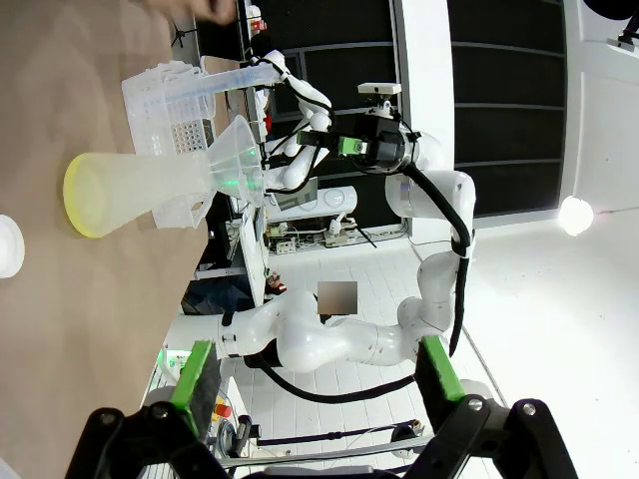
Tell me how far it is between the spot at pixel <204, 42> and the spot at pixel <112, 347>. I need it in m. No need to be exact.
3.99
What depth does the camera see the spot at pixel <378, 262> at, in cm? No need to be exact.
438
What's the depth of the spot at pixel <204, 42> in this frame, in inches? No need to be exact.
135
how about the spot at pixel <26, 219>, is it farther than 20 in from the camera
Nope
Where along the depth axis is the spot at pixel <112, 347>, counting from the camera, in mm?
393
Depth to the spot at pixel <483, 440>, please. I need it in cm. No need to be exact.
9
